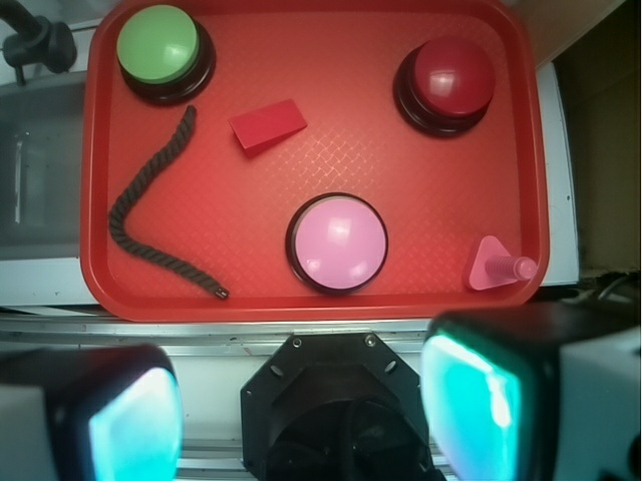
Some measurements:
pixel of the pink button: x=337, y=243
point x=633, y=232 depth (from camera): 25 cm
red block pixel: x=268, y=126
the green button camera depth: 26 cm
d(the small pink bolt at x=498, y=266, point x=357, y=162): 15 cm
